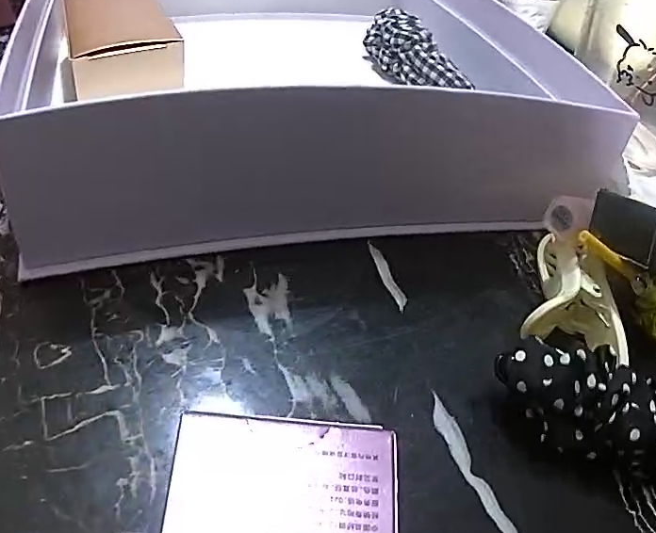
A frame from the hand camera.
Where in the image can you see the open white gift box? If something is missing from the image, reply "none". (309,177)
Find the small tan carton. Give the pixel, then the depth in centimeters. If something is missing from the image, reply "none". (125,40), 20 centimetres
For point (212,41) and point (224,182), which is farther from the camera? point (212,41)
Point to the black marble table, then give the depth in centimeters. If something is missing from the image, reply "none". (177,347), 16 centimetres
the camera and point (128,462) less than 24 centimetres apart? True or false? true
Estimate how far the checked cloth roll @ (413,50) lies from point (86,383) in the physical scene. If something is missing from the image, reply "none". approx. 22 centimetres
